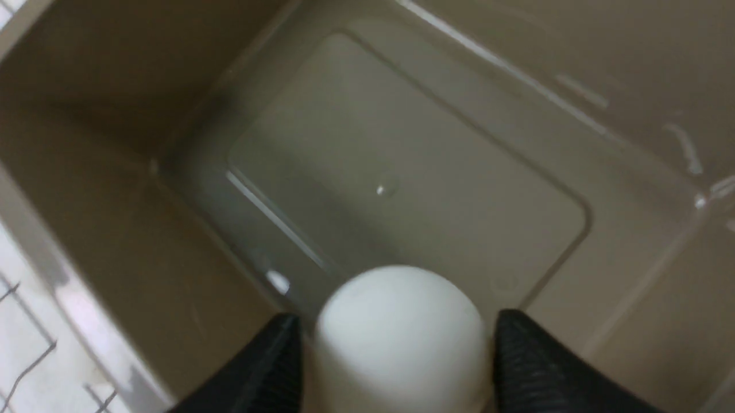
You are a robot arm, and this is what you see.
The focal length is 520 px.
depth at pixel (251, 345) - 10.0 cm
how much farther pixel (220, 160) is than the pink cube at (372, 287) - no pink cube visible
the table tennis ball depth - 10.2 cm
